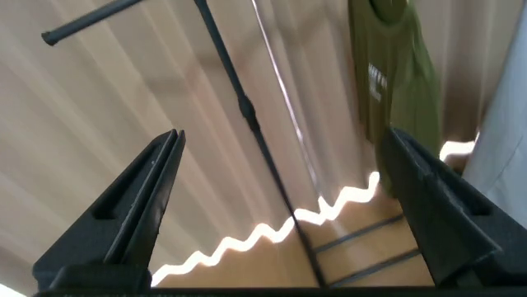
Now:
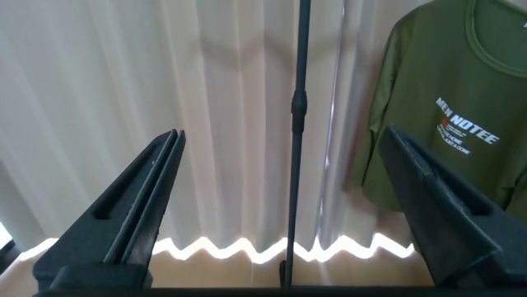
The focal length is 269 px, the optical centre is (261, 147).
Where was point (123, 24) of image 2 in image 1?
[71, 95]
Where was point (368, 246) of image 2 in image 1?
[367, 187]
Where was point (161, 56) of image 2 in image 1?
[117, 108]
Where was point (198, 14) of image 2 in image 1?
[131, 61]
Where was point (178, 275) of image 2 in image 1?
[217, 278]
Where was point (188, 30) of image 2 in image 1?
[129, 77]
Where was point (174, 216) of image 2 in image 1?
[192, 232]
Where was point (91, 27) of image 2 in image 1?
[45, 109]
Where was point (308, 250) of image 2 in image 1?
[318, 212]
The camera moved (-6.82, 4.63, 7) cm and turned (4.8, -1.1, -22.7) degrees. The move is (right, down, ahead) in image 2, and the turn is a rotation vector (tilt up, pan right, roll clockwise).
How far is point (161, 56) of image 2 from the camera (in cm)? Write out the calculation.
In image 1: (117, 108)
Lens distortion: small
With the camera's turn undone = (117, 108) rotated by (-4.8, 1.1, 22.7) degrees = (147, 80)
Parallax in y = 80 − 56 = 24 px
Pixels from centre = 80 − 147 = -67 px
Depth = (focal length × move down − pixels from centre × move ahead) ÷ parallax = (269 × 4.63 − (-67) × 7) ÷ 24 = (1245.47 − (-469)) ÷ 24 = 1714.47 ÷ 24 = 71.4 cm
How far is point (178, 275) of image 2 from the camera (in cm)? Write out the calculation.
In image 1: (217, 278)
Lens distortion: small
With the camera's turn undone = (217, 278) rotated by (-4.8, 1.1, 22.7) degrees = (167, 278)
Parallax in x = 167 − 178 = -11 px
Pixels from centre = 167 − 261 = -94 px
Depth = (focal length × move right − pixels from centre × move ahead) ÷ parallax = (269 × (-6.82) − (-94) × 7) ÷ (-11) = (-1834.58 − (-658)) ÷ (-11) = -1176.58 ÷ (-11) = 107.0 cm
